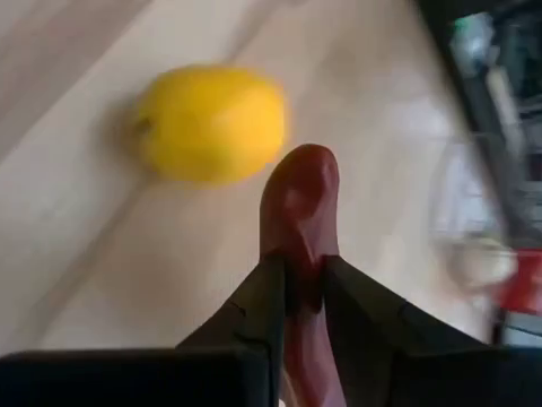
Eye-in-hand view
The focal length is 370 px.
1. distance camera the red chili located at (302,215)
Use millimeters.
102 millimeters
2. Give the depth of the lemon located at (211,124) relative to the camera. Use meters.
0.129 meters
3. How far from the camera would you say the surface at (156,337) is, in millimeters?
160 millimeters
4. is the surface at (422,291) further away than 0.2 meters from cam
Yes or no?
yes
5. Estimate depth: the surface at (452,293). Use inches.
16.1 inches
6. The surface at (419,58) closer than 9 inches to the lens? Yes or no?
no
